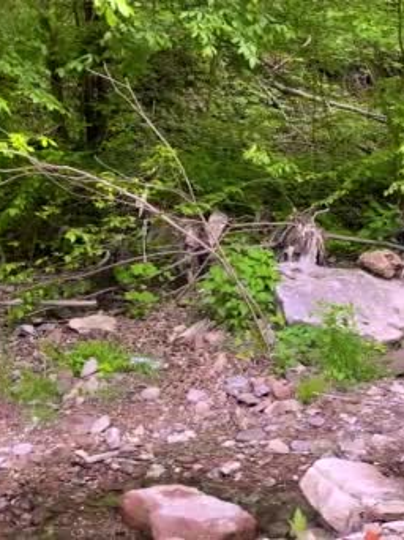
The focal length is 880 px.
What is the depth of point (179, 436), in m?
5.809
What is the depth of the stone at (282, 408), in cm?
610.5
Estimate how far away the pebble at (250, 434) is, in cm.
579.3
